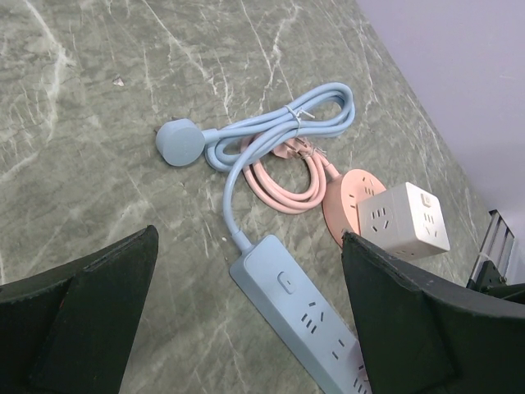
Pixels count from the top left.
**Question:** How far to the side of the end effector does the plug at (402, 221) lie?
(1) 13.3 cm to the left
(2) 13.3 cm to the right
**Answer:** (2)

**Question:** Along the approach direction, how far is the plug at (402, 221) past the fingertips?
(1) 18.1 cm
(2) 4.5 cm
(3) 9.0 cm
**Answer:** (3)

